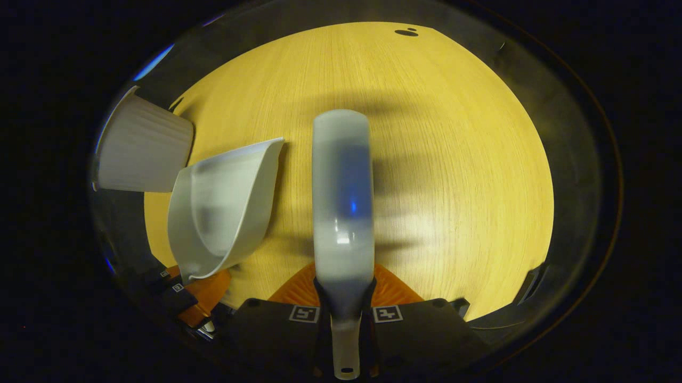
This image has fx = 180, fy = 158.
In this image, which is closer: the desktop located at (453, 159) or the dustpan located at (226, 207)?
The desktop

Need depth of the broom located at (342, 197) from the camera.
9.4 centimeters

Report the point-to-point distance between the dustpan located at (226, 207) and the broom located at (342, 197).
17.3 centimeters

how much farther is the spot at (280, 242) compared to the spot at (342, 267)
8.5 centimeters

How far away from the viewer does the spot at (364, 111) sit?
15.6 centimeters

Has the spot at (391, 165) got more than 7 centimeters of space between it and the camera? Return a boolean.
True

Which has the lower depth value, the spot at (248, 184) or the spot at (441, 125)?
The spot at (441, 125)

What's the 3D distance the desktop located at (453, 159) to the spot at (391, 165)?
6.6 centimeters

